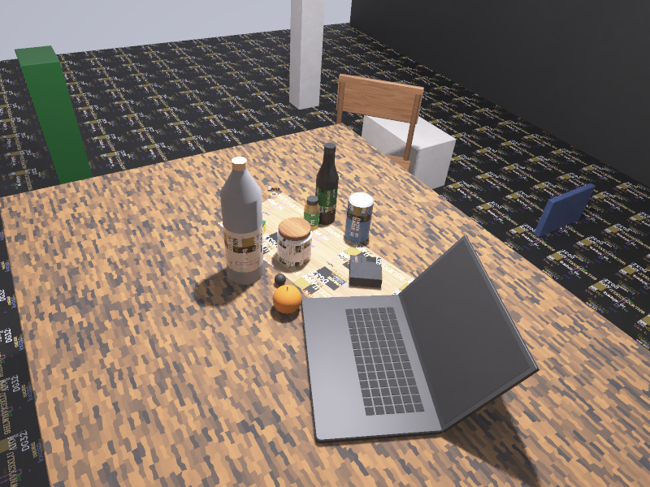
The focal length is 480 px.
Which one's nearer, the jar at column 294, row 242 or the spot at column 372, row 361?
the spot at column 372, row 361
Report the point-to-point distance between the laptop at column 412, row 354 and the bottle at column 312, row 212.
~473 mm
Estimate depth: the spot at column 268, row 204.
~1399 mm
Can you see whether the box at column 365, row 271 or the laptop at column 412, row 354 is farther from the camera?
the box
